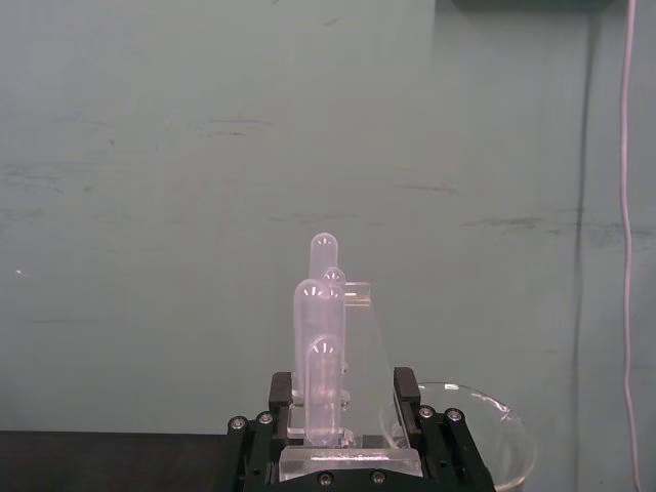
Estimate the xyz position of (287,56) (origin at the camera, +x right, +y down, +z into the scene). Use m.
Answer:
(-0.052, -0.255, 0.538)

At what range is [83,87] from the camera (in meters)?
0.545

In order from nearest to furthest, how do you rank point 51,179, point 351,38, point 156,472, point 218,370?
point 156,472
point 351,38
point 51,179
point 218,370

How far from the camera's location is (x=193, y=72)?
541mm

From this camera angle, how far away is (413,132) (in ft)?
1.867

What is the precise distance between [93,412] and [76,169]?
438 mm

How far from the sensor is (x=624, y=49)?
21.60 inches

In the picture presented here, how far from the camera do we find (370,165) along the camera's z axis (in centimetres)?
58.0

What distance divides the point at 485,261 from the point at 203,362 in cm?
49.2

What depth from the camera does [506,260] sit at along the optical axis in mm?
627

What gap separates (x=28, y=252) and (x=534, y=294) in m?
0.803

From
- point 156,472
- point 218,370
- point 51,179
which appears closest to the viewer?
point 156,472

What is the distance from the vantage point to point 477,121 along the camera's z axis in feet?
1.860

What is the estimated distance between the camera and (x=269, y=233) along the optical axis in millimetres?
606

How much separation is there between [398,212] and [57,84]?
19.85 inches

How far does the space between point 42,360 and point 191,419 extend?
0.892 feet

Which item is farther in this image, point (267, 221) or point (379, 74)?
point (267, 221)

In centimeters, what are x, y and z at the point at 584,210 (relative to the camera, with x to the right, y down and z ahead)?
(39.1, -5.5, 60.7)

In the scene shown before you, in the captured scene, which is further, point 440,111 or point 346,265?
point 346,265

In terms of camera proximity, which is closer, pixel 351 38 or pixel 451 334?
pixel 351 38

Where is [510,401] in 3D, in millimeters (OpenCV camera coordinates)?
(327, 274, 712)

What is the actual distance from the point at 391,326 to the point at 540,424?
354 mm

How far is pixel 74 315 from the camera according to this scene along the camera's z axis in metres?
0.656
